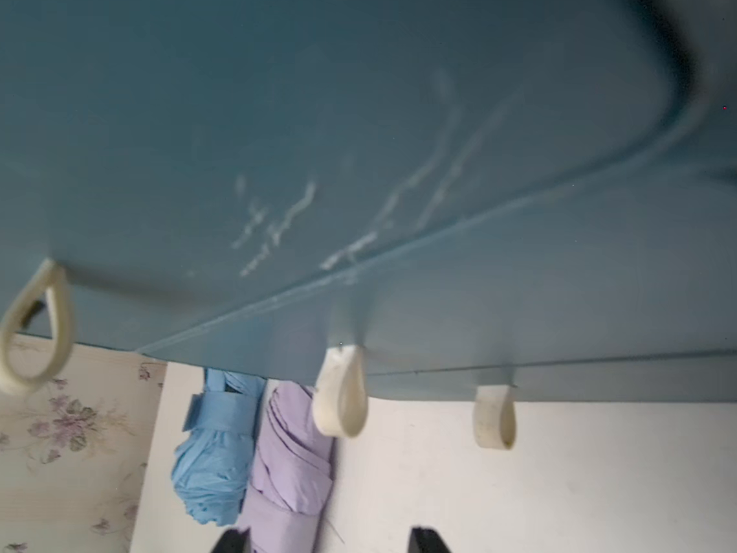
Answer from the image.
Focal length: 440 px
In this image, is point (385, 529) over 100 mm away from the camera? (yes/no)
Yes
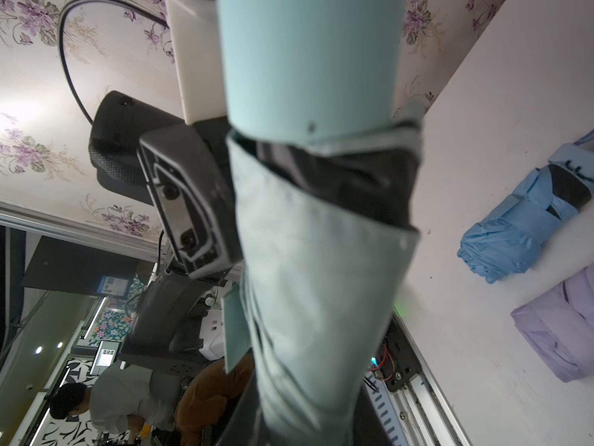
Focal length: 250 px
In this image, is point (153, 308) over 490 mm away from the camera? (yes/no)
No
